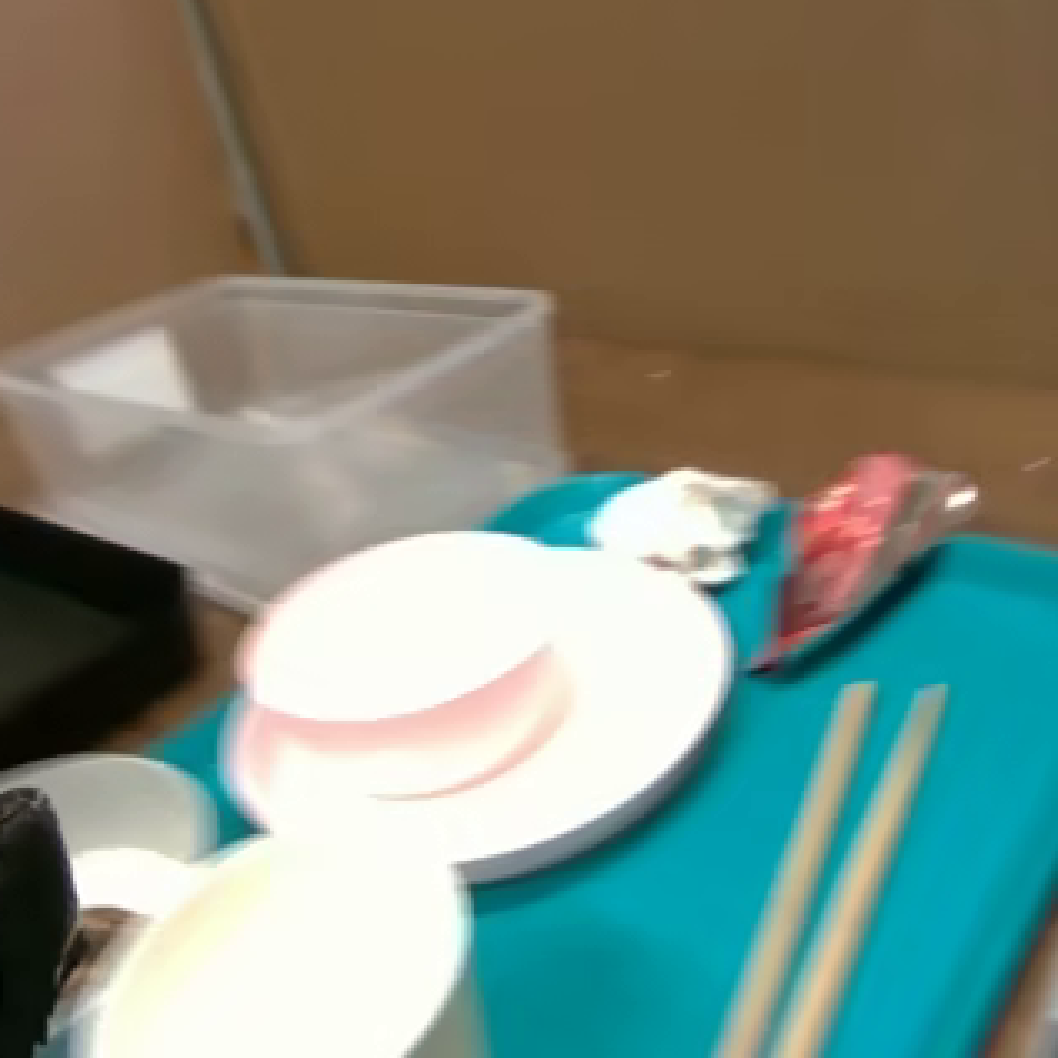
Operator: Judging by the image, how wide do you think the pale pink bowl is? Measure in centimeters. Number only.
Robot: 10.2
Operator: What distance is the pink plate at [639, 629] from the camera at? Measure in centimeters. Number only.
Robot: 42.1
